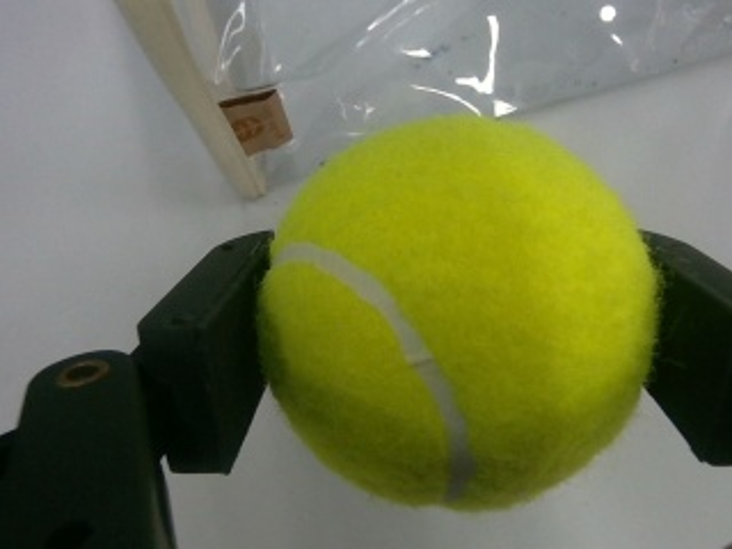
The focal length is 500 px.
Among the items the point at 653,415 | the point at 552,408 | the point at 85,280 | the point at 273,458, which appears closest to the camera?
the point at 552,408

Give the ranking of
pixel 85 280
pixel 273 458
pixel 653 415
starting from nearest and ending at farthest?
pixel 653 415 → pixel 273 458 → pixel 85 280

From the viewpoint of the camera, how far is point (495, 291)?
69 mm

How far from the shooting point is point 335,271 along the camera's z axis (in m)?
0.077

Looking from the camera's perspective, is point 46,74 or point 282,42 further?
point 46,74

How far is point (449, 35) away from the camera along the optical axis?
19.9 centimetres

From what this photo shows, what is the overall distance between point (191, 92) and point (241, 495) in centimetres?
14.8

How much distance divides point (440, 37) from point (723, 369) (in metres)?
0.172

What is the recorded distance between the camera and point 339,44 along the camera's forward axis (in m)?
0.206

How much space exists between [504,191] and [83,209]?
204 mm

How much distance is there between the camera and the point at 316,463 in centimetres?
19.4

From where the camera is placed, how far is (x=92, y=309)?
216mm

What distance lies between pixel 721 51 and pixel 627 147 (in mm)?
53

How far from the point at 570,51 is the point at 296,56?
11.2 centimetres

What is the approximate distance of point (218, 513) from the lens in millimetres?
199

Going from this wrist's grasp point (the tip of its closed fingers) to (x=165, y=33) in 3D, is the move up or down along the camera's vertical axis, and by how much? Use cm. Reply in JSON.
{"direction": "up", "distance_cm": 6.0}

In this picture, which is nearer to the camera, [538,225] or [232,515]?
[538,225]

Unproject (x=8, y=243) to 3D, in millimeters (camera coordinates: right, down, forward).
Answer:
(-152, -13, 226)

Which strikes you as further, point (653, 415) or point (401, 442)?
point (653, 415)

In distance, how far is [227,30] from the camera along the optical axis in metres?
0.214

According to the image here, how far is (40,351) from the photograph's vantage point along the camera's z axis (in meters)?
0.218

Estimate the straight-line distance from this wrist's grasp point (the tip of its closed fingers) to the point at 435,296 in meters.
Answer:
0.042

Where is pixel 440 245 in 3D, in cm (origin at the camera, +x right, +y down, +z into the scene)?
(1.1, -0.4, 7.2)

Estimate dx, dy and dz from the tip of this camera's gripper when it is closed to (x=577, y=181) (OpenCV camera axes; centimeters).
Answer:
(1.5, -2.2, -3.3)

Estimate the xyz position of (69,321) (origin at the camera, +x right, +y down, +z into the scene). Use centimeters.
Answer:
(-12.2, 1.9, 21.7)

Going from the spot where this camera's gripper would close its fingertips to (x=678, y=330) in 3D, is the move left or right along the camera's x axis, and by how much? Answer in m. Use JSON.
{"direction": "right", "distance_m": 0.034}

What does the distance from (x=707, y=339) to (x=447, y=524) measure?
14.0 cm
